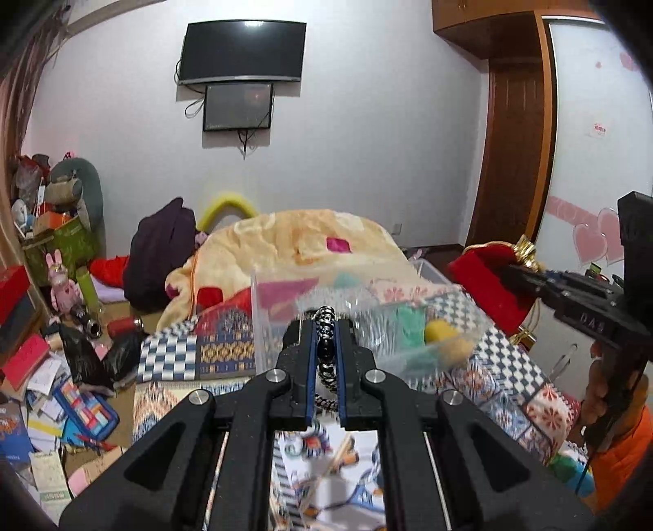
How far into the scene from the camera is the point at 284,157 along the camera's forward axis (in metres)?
1.473

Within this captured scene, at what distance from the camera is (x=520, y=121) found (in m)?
1.379

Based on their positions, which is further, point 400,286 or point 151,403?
point 400,286

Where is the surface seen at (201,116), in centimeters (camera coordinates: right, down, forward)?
(-74.8, -87.3, 116.7)

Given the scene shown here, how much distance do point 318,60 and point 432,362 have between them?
1.718 metres

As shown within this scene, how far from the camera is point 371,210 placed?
1867mm

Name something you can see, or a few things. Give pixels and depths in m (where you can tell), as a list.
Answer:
- clear plastic box (367, 319)
- patterned bedspread (196, 351): 0.276 m
- dark garment (163, 245): 0.700 m
- black-and-white braided cord (325, 347)

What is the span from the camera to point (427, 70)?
1439 mm

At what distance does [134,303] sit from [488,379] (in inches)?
37.55

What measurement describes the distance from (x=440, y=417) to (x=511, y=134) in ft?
8.029

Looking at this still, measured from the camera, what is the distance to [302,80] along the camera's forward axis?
4.133 feet

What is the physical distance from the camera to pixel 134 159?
3.634 feet

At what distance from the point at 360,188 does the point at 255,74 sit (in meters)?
1.075

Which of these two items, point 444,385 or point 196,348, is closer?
point 444,385

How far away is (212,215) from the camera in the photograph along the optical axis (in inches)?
57.20

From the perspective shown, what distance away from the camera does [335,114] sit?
1435mm

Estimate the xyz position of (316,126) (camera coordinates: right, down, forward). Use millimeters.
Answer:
(-64, -880, 1440)

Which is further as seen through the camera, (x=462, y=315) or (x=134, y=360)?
(x=134, y=360)
